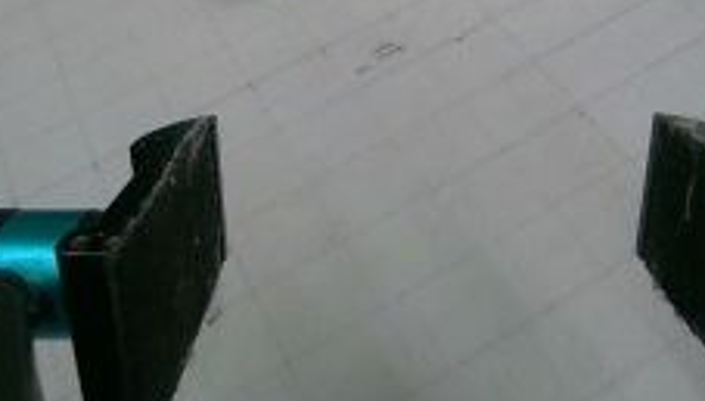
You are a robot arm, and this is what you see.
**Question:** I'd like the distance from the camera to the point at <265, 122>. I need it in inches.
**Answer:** Roughly 7.4 inches from the viewpoint.

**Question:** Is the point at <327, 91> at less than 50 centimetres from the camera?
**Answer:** Yes

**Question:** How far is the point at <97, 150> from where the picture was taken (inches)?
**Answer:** Somewhere near 7.6 inches.

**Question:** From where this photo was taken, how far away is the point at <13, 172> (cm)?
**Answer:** Roughly 19.3 centimetres.

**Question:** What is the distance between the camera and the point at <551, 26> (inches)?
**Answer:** 7.5 inches from the camera.

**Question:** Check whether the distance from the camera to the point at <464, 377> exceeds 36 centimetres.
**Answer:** No

